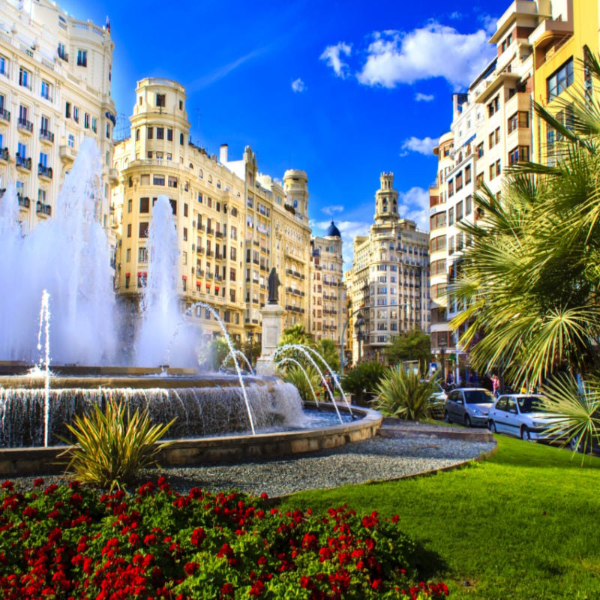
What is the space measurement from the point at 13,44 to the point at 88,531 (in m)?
46.4

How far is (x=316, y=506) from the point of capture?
699 centimetres

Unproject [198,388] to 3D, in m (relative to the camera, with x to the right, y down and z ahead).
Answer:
(-2.15, 1.88, 12.75)

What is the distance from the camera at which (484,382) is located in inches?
1515

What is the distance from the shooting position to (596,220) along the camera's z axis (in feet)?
26.5

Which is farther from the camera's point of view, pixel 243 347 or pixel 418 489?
pixel 243 347

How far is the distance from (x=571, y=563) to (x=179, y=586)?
11.7 ft

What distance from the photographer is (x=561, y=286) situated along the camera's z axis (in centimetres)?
891

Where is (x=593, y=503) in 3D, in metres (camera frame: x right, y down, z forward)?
(3.69, 2.56, 7.58)

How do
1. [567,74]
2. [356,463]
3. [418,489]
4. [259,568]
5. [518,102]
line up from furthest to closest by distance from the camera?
[518,102] → [567,74] → [356,463] → [418,489] → [259,568]

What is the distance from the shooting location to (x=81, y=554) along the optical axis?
448 cm

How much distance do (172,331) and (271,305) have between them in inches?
444

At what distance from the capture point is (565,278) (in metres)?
8.87

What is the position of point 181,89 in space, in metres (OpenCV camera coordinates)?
(-12.04, -21.45, 61.50)

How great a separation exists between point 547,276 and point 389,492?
3.93 metres

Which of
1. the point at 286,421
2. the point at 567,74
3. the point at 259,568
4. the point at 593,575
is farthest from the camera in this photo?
the point at 567,74

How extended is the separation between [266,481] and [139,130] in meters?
56.8

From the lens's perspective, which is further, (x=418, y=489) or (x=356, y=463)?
(x=356, y=463)

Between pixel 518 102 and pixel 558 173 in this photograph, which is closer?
pixel 558 173

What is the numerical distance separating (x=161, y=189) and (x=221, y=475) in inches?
2076

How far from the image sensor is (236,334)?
69.2 meters

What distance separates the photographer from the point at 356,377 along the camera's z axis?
24.0 metres

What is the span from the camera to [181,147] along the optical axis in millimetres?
60719
